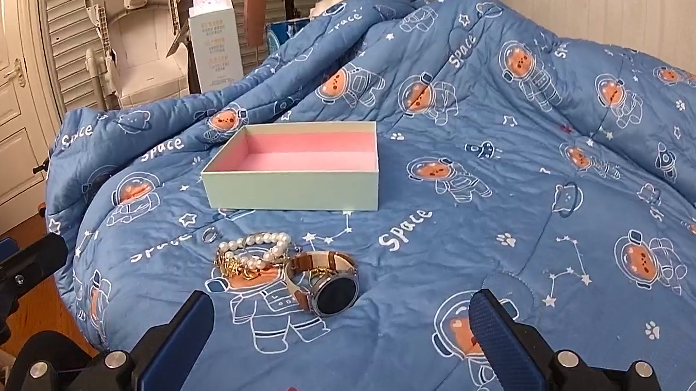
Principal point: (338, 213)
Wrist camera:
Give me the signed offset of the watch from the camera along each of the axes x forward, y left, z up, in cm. (22.7, 0.7, -6.6)
